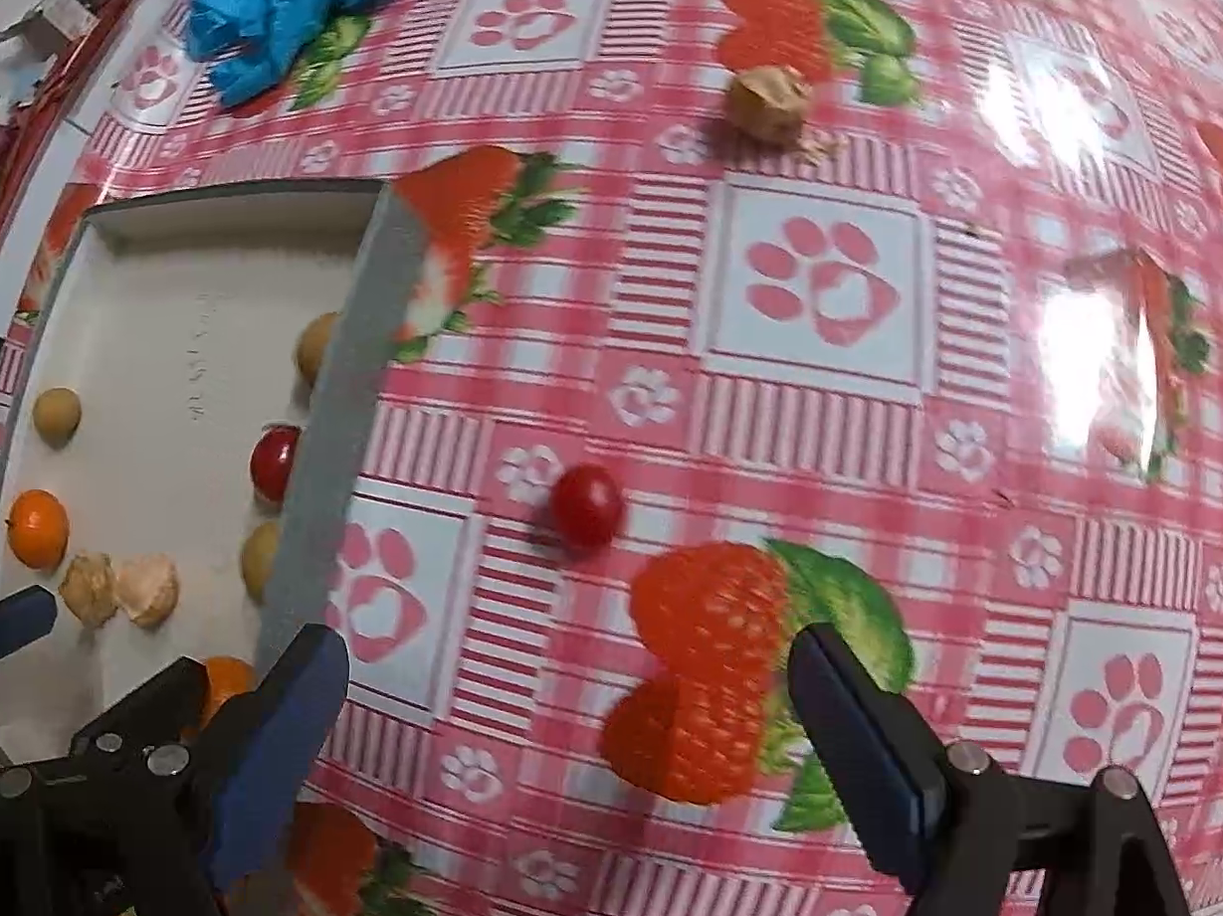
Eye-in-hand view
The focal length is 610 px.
Sweeping your gaze from the left side of the picture, which of the loose red tomato at [585, 501] or the husked brown fruit at [769, 103] would you notice later? the husked brown fruit
From the camera's view, would pushing the loose red tomato at [585, 501] on its left side make it slide toward the husked brown fruit at [769, 103]? yes
